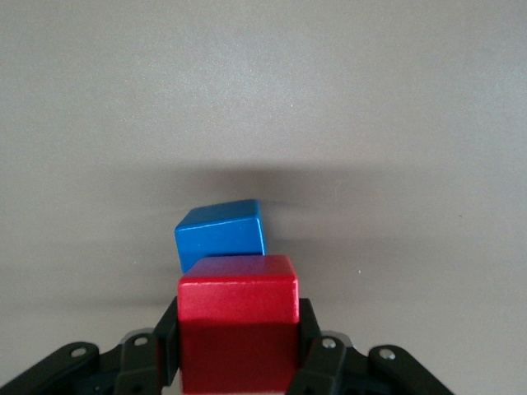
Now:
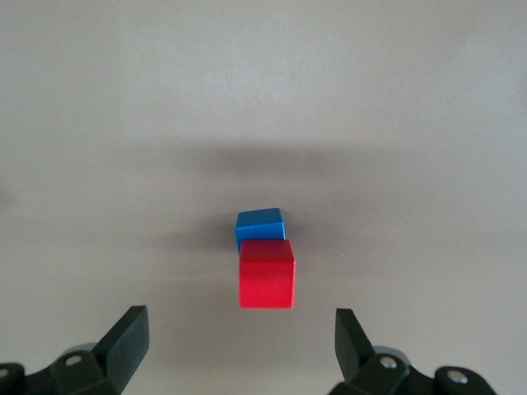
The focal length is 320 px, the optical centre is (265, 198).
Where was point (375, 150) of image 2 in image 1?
[407, 100]
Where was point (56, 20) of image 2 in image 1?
out of view
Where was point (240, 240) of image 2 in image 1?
[184, 254]
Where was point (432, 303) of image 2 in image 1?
[502, 345]
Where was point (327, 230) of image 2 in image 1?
[334, 234]
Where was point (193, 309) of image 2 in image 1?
hidden
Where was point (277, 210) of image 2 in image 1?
[252, 202]
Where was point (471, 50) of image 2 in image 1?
out of view
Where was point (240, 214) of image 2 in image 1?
[191, 210]
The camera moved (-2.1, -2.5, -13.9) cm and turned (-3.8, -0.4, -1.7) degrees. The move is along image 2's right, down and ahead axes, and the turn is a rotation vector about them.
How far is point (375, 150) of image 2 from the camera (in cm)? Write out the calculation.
In image 1: (407, 100)
Lens distortion: small
Without the rotation = (407, 100) rotated by (3.8, 0.4, 1.7) degrees = (416, 80)
Parallax in y = 80 - 150 = -70 px
Pixels from centre = 80 - 198 = -118 px
Depth = (focal length * move down - pixels from centre * move ahead) / parallax = (320 * (-2.5) - (-118) * (-13.9)) / (-70) = (-800 - 1640.2) / (-70) = -2440.2 / (-70) = 34.9 cm
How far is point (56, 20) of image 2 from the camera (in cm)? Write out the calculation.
In image 1: out of view, so can't triangulate
Estimated depth ~ 30.9 cm
